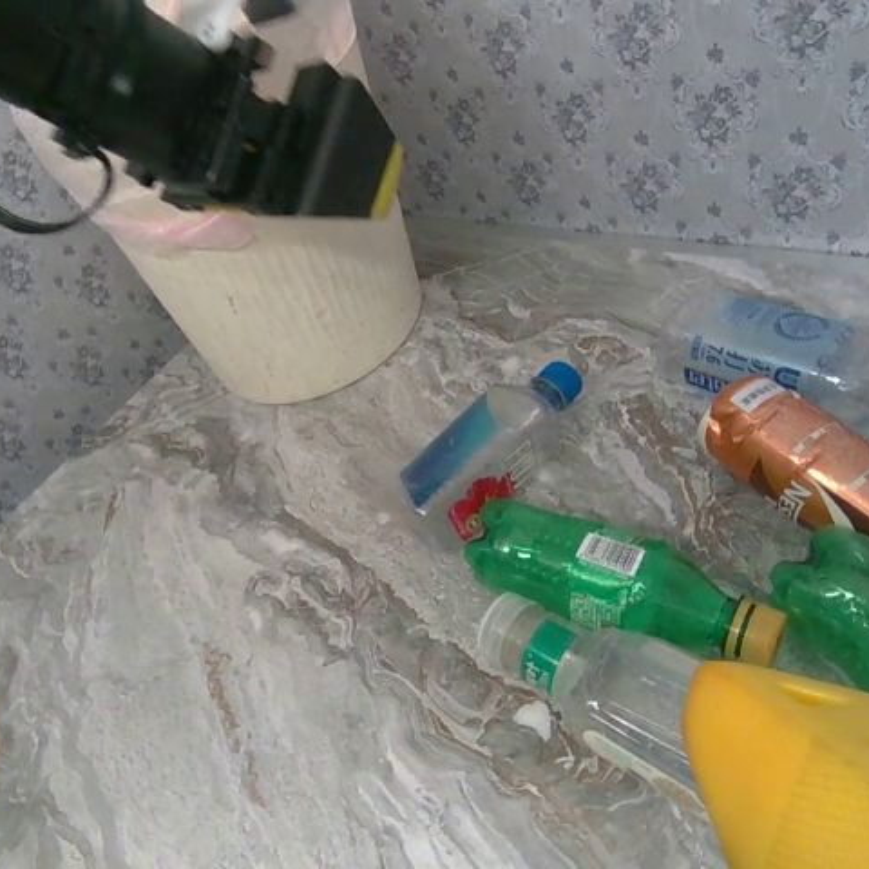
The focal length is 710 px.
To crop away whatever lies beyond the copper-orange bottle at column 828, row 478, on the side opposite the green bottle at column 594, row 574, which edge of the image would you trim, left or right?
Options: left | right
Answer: right
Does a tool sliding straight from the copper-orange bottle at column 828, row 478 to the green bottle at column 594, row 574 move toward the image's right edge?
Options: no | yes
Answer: no
